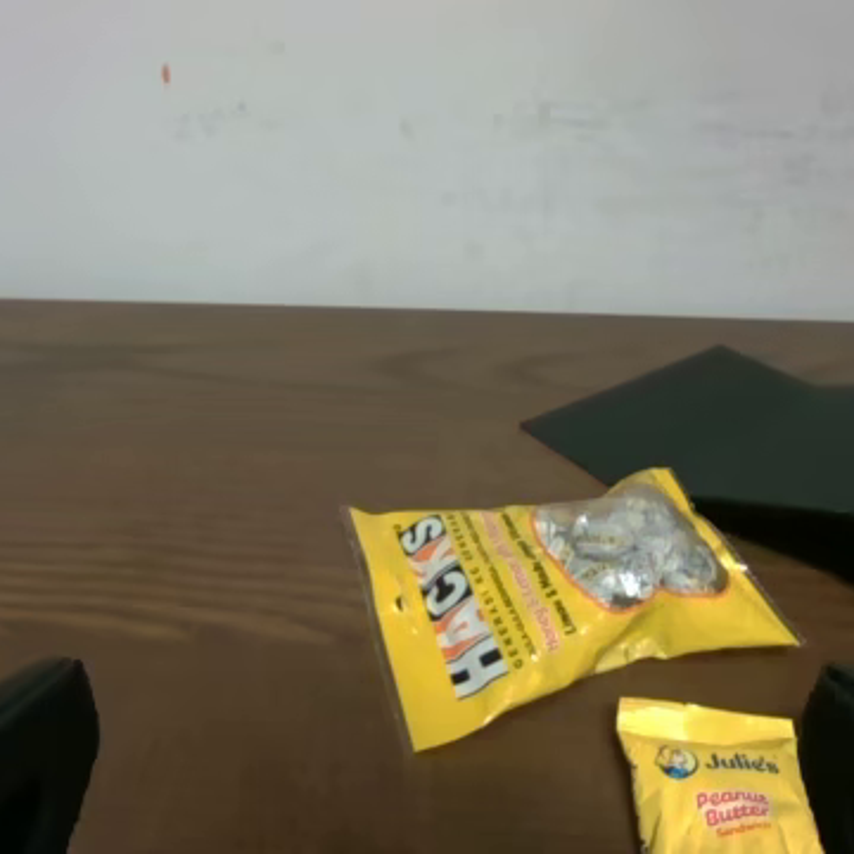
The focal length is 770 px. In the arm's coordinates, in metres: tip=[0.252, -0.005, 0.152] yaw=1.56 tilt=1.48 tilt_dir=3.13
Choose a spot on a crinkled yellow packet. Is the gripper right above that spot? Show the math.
Crinkled yellow packet: pixel (527, 596)
Where the gripper would land: below the picture
Offset right in the picture ≈ 0.038 m
Offset up in the picture ≈ 0.158 m
Picture right, in the arm's axes = (cos(yaw), sin(yaw)) = (cos(1.56), sin(1.56)) = (0.011, 1.000)
Picture up, in the arm's axes = (-sin(yaw), cos(yaw)) = (-1.000, 0.011)
Move = offset right × picture right + offset up × picture up = 0.038 × (0.011, 1.000) + 0.158 × (-1.000, 0.011) = (-0.158, 0.040) m
New position = tip + move = (0.252, -0.005) + (-0.158, 0.040) = (0.094, 0.035) m
Distance to move = √((-0.158)² + 0.040²) = 0.163 m
Lined up (within 0.02 m)? 0.163 ≥ 0.02, so no
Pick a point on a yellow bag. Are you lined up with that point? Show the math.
Yellow bag: pixel (717, 786)
Where the gripper would land: below the picture
Offset right in the picture ≈ 0.093 m
Offset up in the picture ≈ 0.085 m
Picture right, in the arm's axes = (cos(yaw), sin(yaw)) = (cos(1.56), sin(1.56)) = (0.011, 1.000)
Picture up, in the arm's axes = (-sin(yaw), cos(yaw)) = (-1.000, 0.011)
Move = offset right × picture right + offset up × picture up = 0.093 × (0.011, 1.000) + 0.085 × (-1.000, 0.011) = (-0.084, 0.094) m
New position = tip + move = (0.252, -0.005) + (-0.084, 0.094) = (0.168, 0.089) m
Distance to move = √((-0.084)² + 0.094²) = 0.126 m
Lined up (within 0.02 m)? 0.126 ≥ 0.02, so no
